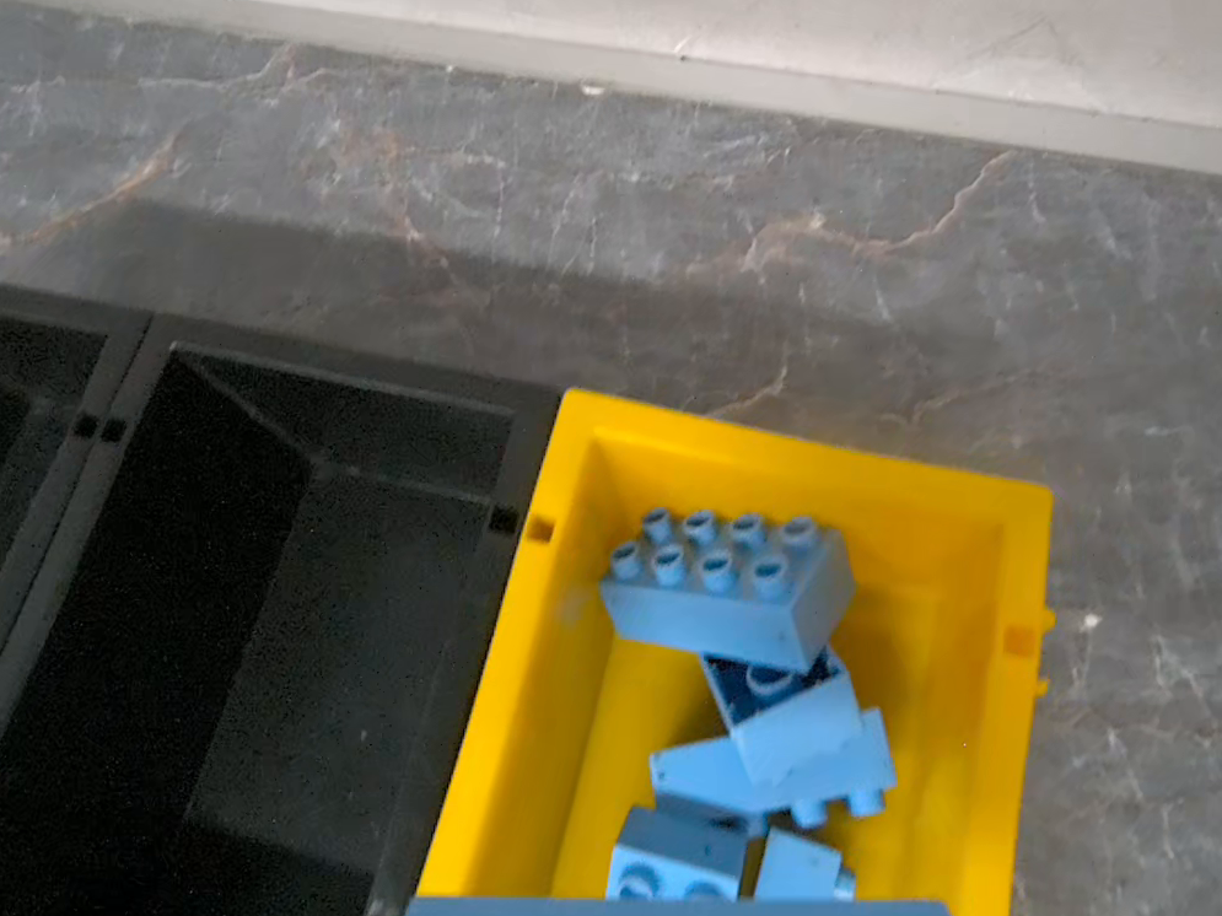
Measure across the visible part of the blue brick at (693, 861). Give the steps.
Physical span ≈ 3.1 cm
Opposite edges: (613, 851), (742, 868)
Apparent span = sqrt((742 - 613)^2 + (868 - 851)^2) = 130 px
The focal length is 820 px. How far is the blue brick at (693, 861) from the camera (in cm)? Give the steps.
Distance from the camera = focal length * physical span / apparent span = 820 * 3.1 / 130 = 19.6 cm
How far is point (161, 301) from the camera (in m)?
0.33
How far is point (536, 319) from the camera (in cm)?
30.6
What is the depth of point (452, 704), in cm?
18.7
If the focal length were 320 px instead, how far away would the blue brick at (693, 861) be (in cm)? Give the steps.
Distance from the camera = focal length * physical span / apparent span = 320 * 3.1 / 130 = 7.6 cm
